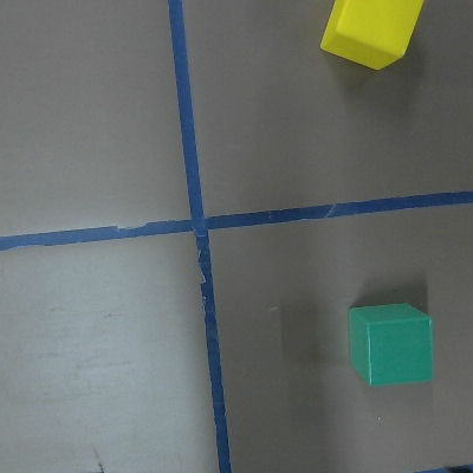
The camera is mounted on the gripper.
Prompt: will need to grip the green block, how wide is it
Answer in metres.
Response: about 0.063 meters

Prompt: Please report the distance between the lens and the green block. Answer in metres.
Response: about 0.399 meters

